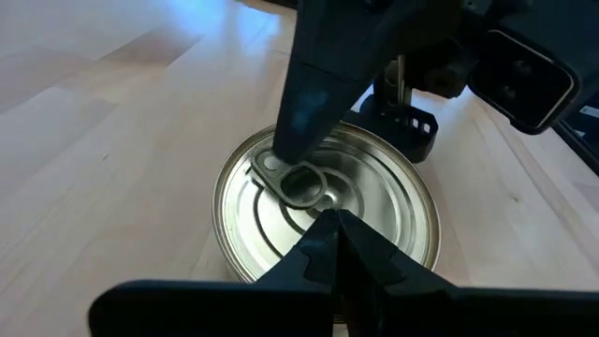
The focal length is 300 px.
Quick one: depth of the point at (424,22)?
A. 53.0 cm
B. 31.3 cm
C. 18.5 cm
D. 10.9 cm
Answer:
D. 10.9 cm
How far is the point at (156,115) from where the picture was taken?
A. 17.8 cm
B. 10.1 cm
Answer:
A. 17.8 cm
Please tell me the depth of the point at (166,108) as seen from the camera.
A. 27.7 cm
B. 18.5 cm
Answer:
B. 18.5 cm
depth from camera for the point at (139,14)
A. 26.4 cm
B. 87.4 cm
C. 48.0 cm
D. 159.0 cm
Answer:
A. 26.4 cm
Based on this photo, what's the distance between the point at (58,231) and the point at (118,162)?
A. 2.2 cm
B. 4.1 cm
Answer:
B. 4.1 cm
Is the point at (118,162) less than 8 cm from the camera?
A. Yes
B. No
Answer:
B. No
